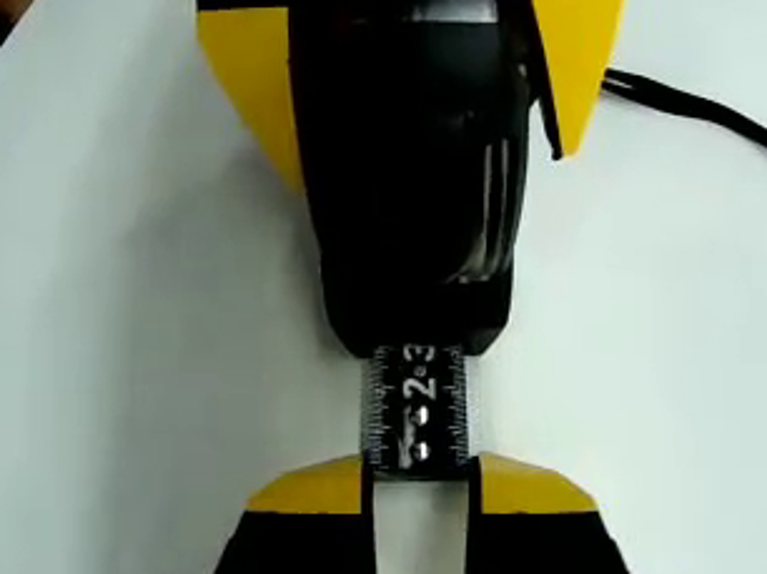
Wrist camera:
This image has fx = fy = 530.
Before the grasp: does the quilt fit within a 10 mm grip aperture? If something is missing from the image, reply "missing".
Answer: missing
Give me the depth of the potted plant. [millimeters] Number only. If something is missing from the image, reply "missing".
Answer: missing
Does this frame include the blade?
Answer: yes
